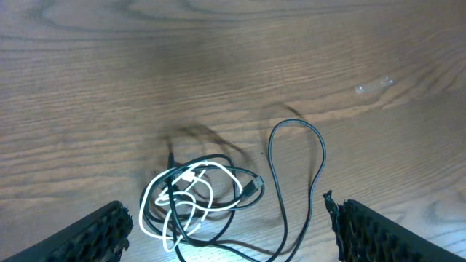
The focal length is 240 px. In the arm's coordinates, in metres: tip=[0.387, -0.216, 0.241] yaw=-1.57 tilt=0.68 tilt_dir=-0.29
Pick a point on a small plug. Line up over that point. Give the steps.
Small plug: pixel (253, 185)
Where the gripper would land: (194, 187)
Gap right in the image ≈ 0.068 m
Gap up in the image ≈ 0.004 m
Image right, in the arm's axes = (cos(yaw), sin(yaw)) = (cos(-1.57), sin(-1.57)) = (0.001, -1.000)
Image up, in the arm's axes = (-sin(yaw), cos(yaw)) = (1.000, 0.001)
Move = gap right × image right + gap up × image up = 0.068 × (0.001, -1.000) + 0.004 × (1.000, 0.001) = (0.004, -0.068) m
New position = tip + move = (0.387, -0.216) + (0.004, -0.068) = (0.391, -0.284) m
Length of the move = √(0.004² + (-0.068)²) = 0.068 m
Lined up before moving (within 0.02 m)? 0.068 ≥ 0.02, so no
